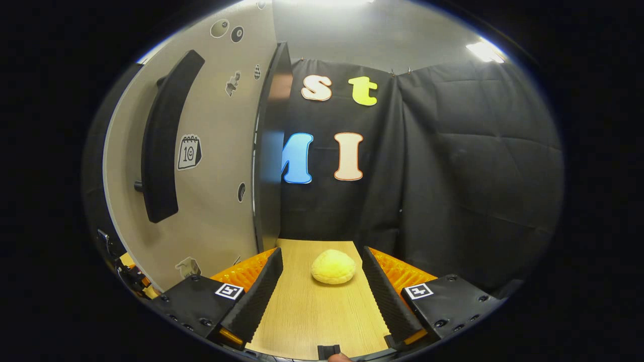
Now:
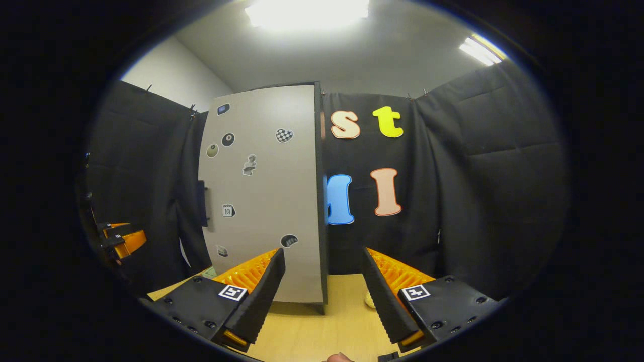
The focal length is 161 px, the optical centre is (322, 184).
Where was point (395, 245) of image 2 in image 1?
[353, 214]
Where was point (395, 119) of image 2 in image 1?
[371, 90]
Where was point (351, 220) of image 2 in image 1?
[308, 180]
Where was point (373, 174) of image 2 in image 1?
[337, 136]
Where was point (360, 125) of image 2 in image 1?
[333, 90]
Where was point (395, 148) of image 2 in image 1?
[365, 116]
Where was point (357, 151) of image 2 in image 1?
[324, 113]
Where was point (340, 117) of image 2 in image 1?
[313, 81]
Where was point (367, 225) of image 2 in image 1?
[324, 188]
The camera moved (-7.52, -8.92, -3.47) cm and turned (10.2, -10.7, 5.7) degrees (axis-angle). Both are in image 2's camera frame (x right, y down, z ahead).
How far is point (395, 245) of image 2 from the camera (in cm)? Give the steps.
Same point in image 1: (353, 214)
Lens distortion: too large to triangulate
Estimated depth ≈ 85.4 cm
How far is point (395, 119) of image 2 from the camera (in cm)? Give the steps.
Same point in image 1: (371, 90)
Lens distortion: too large to triangulate
Estimated depth ≈ 94.7 cm
